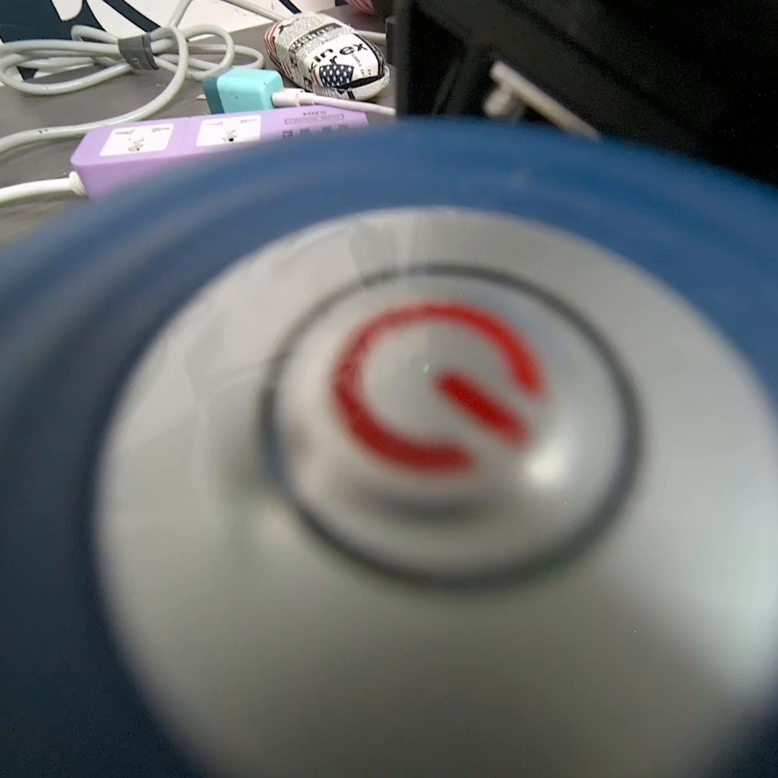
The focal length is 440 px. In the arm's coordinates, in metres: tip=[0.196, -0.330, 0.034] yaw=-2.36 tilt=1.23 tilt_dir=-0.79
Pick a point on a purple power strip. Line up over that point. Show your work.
Purple power strip: at (193, 141)
Going straight down, the gripper lands at: (395, 648)
Gap right in the image ≈ -0.107 m
Gap up in the image ≈ 0.213 m
Image right, in the arm's axes = (cos(yaw), sin(yaw)) = (cos(-2.36), sin(-2.36)) = (-0.710, -0.704)
Image up, in the arm's axes = (-sin(yaw), cos(yaw)) = (0.704, -0.710)
Move = gap right * image right + gap up * image up = -0.107 * (-0.710, -0.704) + 0.213 * (0.704, -0.710) = (0.226, -0.076) m
Target = tip + move = (0.196, -0.330) + (0.226, -0.076) = (0.422, -0.406) m
Length of the move = sqrt(0.226^2 + (-0.076)^2) = 0.238 m
Lined up before moving (within 0.02 m)? 0.238 >= 0.02, so no
